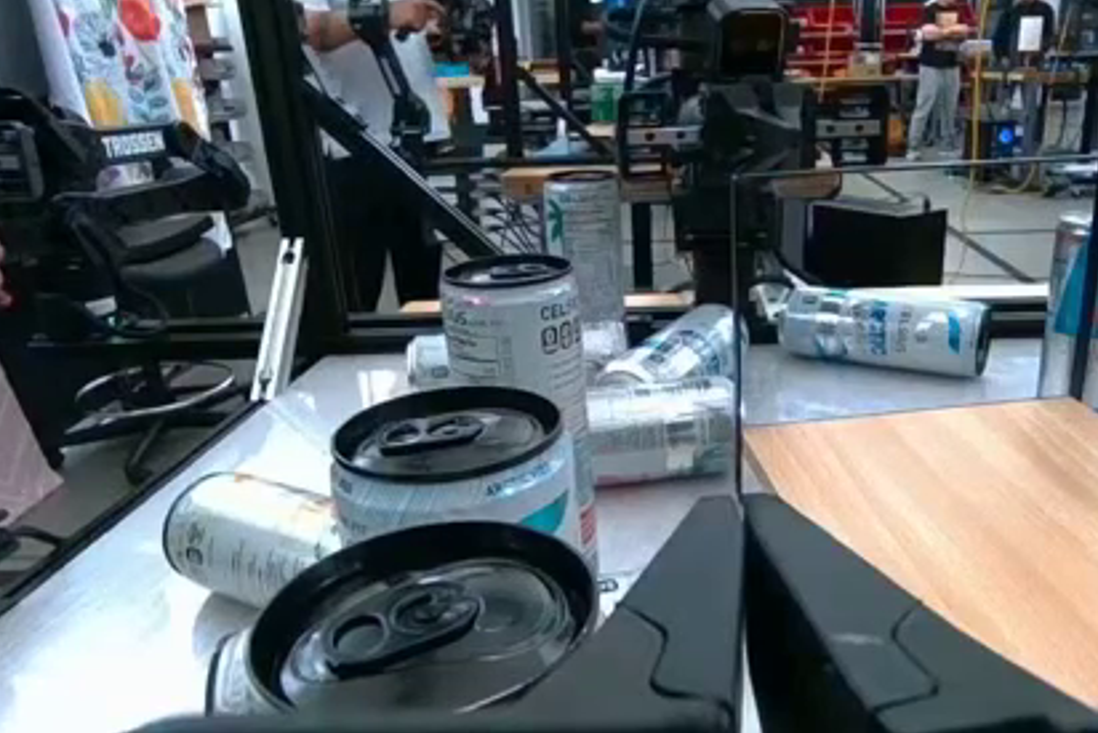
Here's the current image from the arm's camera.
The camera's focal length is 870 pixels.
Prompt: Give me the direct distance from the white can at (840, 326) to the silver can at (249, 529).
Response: 458 mm

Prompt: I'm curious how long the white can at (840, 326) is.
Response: 158 mm

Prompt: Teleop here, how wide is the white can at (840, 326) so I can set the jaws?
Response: 53 mm

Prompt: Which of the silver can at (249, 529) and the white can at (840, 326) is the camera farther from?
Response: The white can

